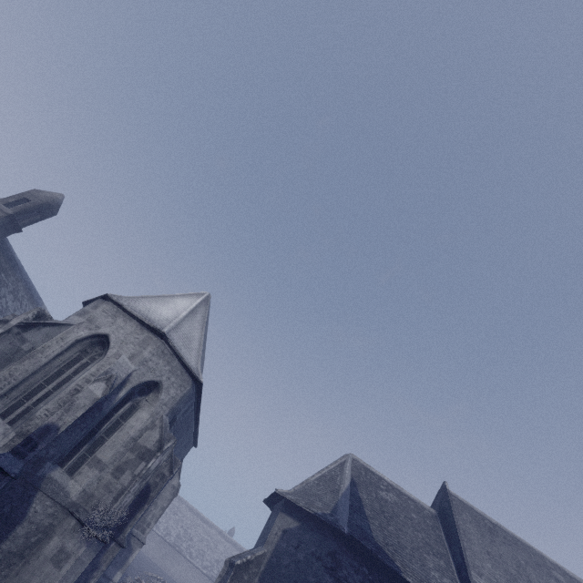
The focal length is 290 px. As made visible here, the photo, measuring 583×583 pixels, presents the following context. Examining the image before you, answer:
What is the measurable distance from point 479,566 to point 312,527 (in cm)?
861

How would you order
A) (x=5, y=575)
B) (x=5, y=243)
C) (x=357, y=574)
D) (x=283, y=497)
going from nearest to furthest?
(x=5, y=575) → (x=357, y=574) → (x=283, y=497) → (x=5, y=243)

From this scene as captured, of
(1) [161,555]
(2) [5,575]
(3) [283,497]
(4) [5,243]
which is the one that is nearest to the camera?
(2) [5,575]

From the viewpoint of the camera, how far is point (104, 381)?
891 centimetres

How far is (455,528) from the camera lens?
15508 millimetres

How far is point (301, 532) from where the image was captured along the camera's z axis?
44.2 feet

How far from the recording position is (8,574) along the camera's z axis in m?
7.73

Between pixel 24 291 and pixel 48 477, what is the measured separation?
17.8m

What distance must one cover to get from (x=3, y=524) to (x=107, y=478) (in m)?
2.44

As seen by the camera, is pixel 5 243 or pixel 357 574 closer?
pixel 357 574

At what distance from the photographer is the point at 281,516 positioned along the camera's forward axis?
1441cm

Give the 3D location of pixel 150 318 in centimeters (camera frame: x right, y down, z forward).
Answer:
(-570, 109, 1181)

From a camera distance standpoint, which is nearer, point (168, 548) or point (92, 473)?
point (92, 473)

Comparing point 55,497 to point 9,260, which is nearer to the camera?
point 55,497

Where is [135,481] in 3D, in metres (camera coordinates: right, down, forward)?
(-5.06, 6.15, 9.44)

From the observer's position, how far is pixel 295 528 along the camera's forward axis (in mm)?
13703

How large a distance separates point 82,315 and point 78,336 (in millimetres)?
947

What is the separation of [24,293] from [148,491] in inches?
698

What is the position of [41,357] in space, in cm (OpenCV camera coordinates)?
(-828, 219, 966)

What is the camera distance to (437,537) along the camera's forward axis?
15.5 meters

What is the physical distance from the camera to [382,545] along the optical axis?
12984mm

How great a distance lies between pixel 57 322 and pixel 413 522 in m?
19.3

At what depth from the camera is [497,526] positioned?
1742 cm
